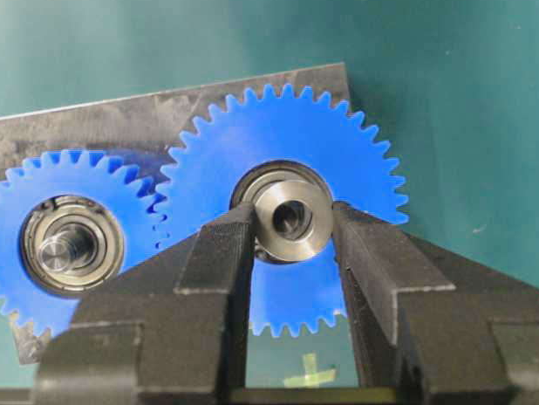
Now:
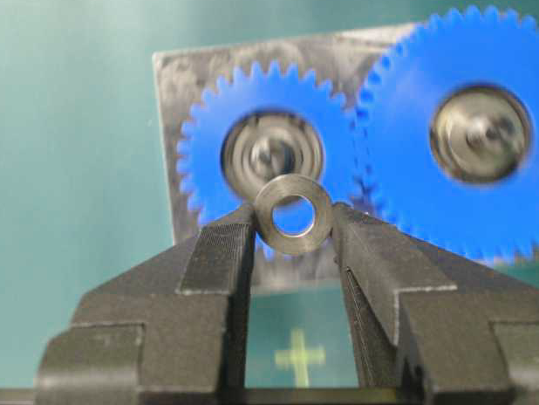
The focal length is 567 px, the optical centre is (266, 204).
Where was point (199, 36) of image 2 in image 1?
[28, 90]
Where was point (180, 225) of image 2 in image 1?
hidden
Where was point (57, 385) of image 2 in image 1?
on the gripper
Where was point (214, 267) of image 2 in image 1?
on the gripper
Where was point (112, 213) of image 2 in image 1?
out of view
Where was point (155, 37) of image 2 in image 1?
out of view
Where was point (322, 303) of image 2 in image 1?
hidden
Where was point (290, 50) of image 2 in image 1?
[112, 110]
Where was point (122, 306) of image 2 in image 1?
on the gripper
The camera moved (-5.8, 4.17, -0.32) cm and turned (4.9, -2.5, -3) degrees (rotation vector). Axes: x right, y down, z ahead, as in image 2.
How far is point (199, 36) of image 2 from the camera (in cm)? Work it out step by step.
In image 1: (28, 90)
Lens distortion: small
Without the rotation = (28, 90) rotated by (-4.9, 2.5, 3) degrees = (65, 130)
Disparity in x = 65 - 199 = -134 px
Pixels from centre = 65 - 266 = -201 px
Depth = (focal length * move right - pixels from centre * move ahead) / disparity = (567 * (-5.8) - (-201) * (-0.32)) / (-134) = (-3288.6 - 64.32) / (-134) = -3352.92 / (-134) = 25.0 cm
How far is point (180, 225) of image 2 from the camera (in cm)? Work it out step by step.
In image 1: hidden, so can't triangulate
Depth ~ 22.9 cm
